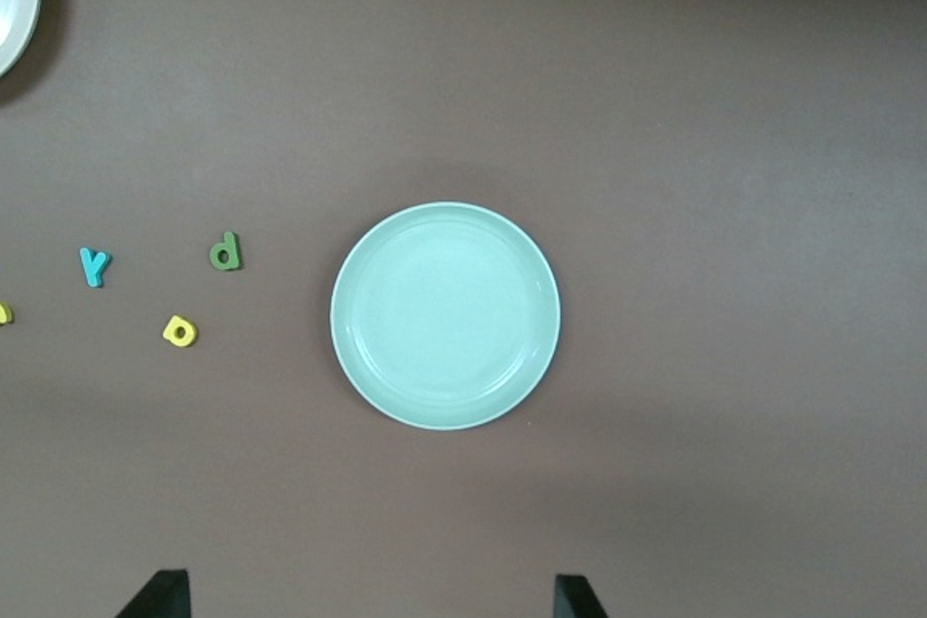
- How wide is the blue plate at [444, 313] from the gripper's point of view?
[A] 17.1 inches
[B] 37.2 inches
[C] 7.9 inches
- C
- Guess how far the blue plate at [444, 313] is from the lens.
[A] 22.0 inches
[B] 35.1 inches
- A
